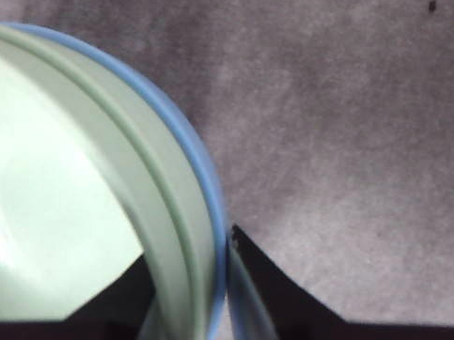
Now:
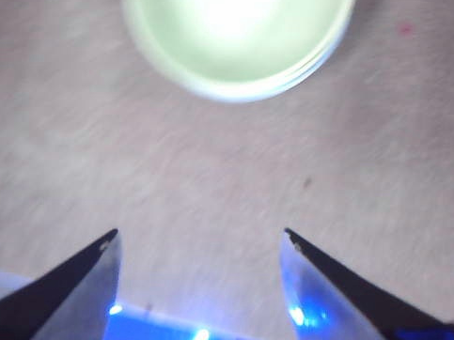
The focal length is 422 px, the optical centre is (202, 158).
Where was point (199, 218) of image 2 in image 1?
out of view
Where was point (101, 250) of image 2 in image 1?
on the gripper
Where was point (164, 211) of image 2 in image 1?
out of view
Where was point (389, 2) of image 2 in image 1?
out of view
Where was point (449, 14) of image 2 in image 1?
out of view
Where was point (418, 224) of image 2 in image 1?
out of view
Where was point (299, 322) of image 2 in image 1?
on the gripper
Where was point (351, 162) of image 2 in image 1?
out of view
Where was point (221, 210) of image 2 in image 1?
out of view
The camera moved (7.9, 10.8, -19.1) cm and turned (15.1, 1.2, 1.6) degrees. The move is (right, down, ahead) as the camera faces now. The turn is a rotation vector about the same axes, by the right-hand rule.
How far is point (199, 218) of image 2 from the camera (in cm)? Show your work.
Same point in image 1: out of view, so can't triangulate
Depth ≈ 33.8 cm
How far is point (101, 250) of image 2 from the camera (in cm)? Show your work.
Same point in image 1: it moves with the camera, so can't triangulate
Depth ≈ 9.6 cm
